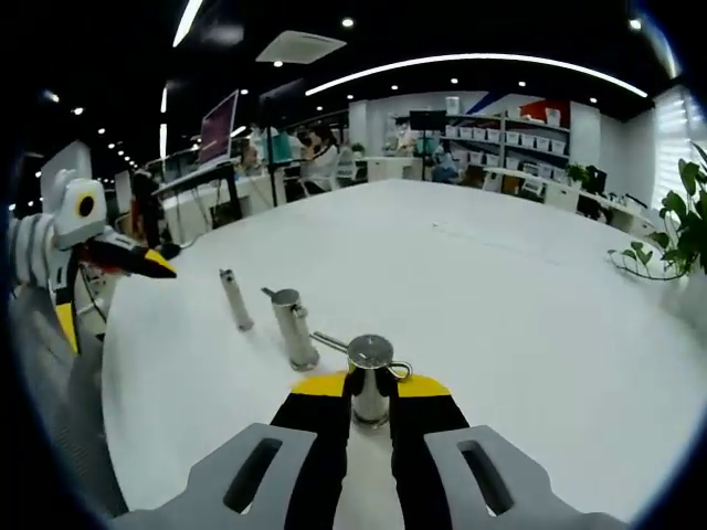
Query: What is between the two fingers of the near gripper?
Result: A metal cylinder with a round top
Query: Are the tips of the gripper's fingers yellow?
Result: Yes, they are.
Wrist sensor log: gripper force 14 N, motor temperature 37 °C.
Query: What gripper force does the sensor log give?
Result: 14 N
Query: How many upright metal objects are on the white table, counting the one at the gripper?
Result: Three
Query: What distance is there between the surface at x=193, y=142 and the spot at x=369, y=356? Roughly is fine.
Result: That's roughly 6094 mm.
